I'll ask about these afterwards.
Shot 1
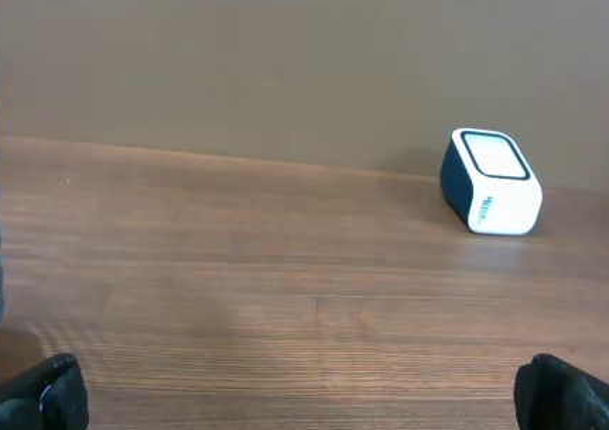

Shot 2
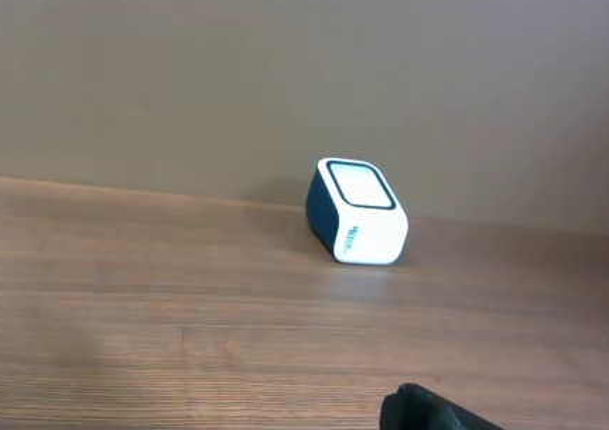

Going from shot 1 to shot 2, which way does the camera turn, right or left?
Right.
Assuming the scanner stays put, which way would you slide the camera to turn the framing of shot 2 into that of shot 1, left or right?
Left.
